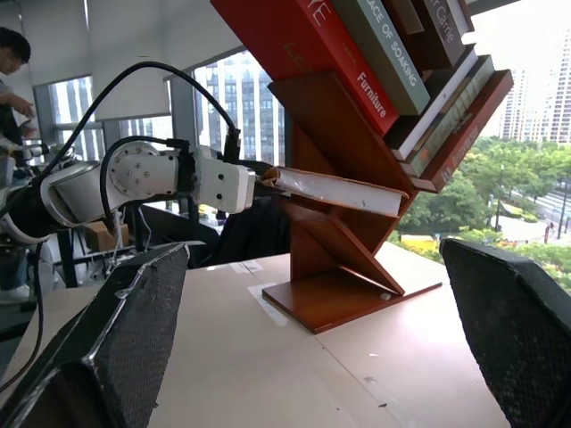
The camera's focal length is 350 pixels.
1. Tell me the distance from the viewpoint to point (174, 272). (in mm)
90
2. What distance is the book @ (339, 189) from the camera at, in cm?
42.7
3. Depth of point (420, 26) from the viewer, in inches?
15.8
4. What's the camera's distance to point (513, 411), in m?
0.070
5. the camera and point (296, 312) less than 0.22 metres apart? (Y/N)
N
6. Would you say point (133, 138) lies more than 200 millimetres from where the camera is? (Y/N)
Y
